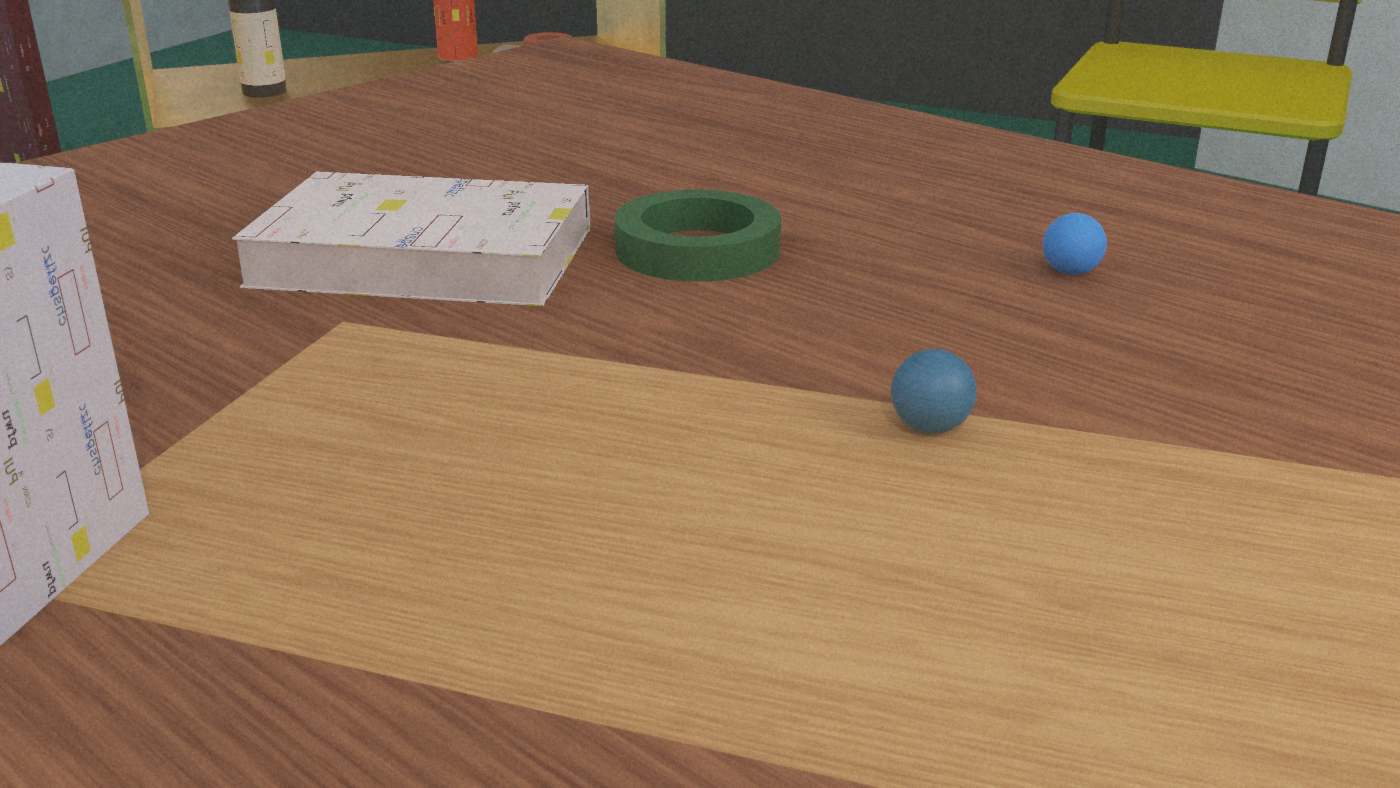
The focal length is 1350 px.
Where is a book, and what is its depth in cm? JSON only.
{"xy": [417, 238], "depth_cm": 84.1}
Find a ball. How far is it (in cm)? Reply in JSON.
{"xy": [1074, 244], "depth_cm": 85.3}
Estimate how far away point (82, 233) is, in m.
0.552
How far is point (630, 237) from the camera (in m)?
0.875
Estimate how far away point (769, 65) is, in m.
3.949
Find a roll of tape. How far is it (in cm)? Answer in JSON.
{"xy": [697, 252], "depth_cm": 85.7}
